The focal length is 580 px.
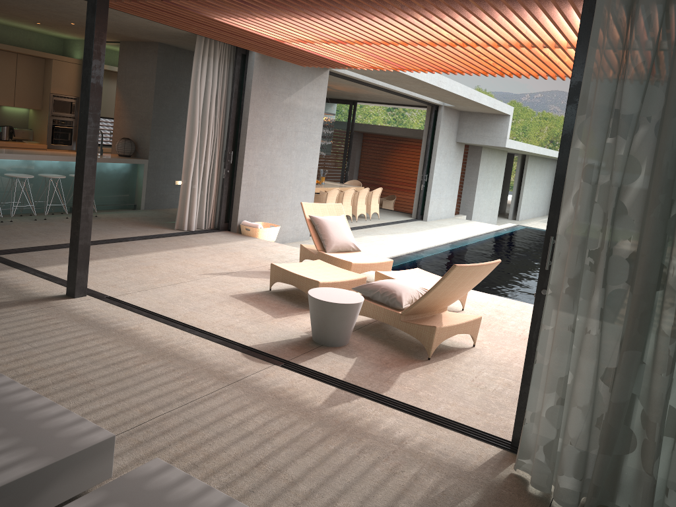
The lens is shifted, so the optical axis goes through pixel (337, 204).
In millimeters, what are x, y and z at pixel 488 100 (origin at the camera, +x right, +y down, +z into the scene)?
(3796, -2630, 14682)

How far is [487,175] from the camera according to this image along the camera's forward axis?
20.9 metres

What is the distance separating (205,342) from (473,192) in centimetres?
1664

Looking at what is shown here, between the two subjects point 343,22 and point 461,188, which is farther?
point 461,188

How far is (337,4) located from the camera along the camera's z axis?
4.90 meters

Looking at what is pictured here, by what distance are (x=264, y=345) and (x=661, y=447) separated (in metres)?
2.83

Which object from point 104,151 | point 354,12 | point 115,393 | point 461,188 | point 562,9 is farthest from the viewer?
point 461,188

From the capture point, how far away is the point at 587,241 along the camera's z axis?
9.62 feet

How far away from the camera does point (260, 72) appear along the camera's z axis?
30.3ft

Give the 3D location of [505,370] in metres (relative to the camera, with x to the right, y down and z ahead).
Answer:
(1.35, 1.34, 4.72)

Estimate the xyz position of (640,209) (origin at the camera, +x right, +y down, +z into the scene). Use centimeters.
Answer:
(147, 2, 284)

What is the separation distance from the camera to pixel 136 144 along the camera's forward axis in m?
10.5

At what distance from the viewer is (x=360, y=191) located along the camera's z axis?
14384 mm

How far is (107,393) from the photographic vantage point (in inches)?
137

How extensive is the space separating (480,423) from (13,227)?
6607 mm

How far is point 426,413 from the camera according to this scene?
3726 mm

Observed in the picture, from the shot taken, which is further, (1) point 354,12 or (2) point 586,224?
(1) point 354,12

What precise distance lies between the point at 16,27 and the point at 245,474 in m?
10.4

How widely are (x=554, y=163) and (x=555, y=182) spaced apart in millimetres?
29766

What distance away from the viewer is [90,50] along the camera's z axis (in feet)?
16.1

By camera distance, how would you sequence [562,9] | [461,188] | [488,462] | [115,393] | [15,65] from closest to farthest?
1. [488,462]
2. [115,393]
3. [562,9]
4. [15,65]
5. [461,188]

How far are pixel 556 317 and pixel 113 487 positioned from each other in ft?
7.03

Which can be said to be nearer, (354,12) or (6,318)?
(6,318)
